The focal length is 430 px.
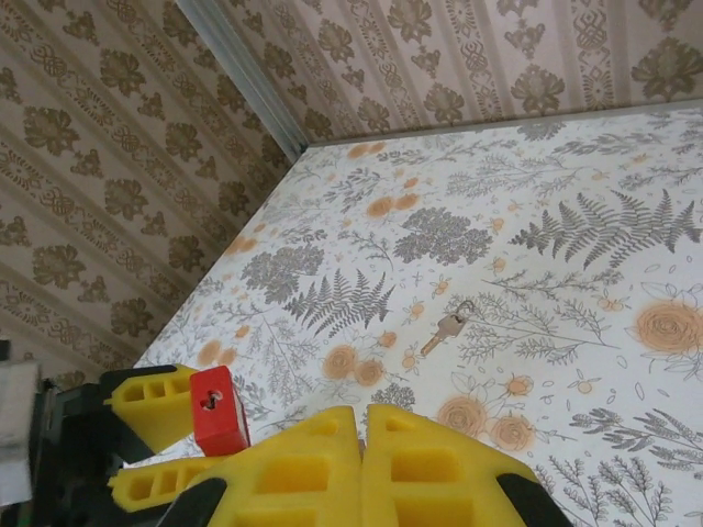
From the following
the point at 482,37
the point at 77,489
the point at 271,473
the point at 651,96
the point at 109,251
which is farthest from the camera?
the point at 109,251

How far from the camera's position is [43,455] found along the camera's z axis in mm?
198

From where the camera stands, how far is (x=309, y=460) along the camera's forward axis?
0.233ft

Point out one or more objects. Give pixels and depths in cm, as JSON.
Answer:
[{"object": "padlock", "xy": [220, 412], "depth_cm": 20.9}, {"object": "key", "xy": [445, 326], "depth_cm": 41.5}]

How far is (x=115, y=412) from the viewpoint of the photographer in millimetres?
221

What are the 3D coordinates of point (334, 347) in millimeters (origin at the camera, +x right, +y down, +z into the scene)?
(-22, 92, 471)

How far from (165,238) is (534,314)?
2.012ft

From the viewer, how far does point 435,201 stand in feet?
1.806

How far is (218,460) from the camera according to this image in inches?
8.23

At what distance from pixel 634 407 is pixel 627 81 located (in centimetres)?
39.2

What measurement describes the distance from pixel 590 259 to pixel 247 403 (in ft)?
1.255

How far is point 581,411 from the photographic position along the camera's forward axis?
31.2 cm

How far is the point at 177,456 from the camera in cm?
47.9

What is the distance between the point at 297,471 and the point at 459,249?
1.395ft

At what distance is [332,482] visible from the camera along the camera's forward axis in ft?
0.206

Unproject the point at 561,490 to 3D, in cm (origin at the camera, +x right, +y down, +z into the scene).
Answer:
(14.0, 15.3, 28.6)

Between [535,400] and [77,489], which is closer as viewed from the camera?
[77,489]

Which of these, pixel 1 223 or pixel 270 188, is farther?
pixel 270 188
